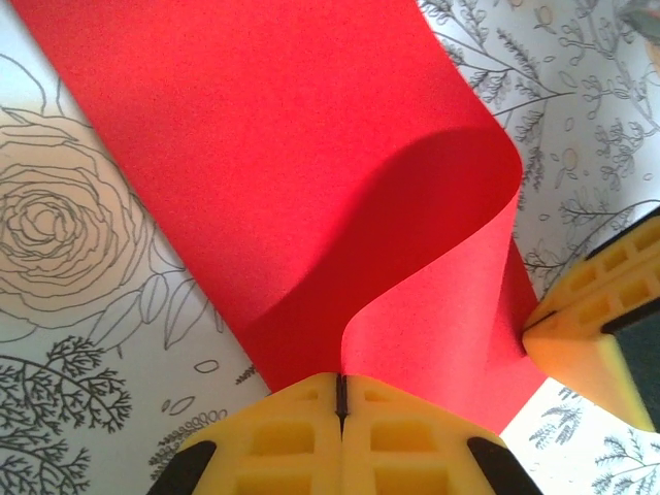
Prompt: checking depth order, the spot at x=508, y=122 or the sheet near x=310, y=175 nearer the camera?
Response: The sheet near x=310, y=175, it seems.

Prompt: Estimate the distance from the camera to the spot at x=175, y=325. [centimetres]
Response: About 9.3 centimeters from the camera.

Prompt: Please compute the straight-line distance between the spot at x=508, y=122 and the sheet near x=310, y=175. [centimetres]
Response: ~8.1 centimeters

